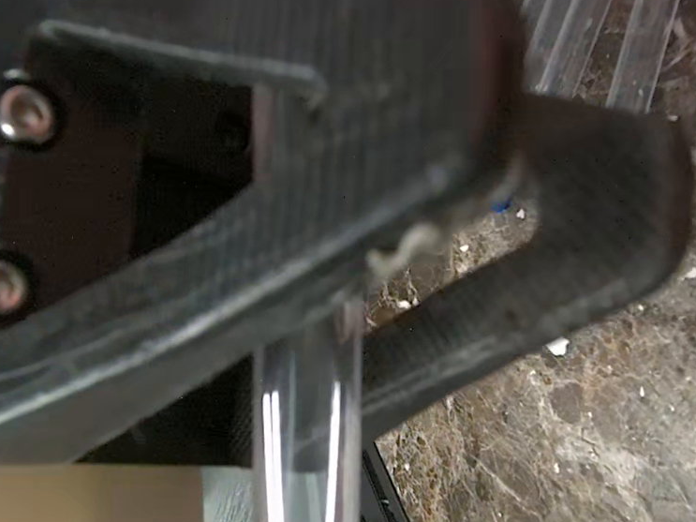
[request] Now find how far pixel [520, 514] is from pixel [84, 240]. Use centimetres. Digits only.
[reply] 25.6
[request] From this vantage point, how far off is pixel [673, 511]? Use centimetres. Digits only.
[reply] 22.4
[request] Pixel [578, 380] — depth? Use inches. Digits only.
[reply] 10.4
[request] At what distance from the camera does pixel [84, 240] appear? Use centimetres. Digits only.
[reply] 8.1
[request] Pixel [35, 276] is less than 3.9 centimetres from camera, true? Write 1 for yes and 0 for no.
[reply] 0
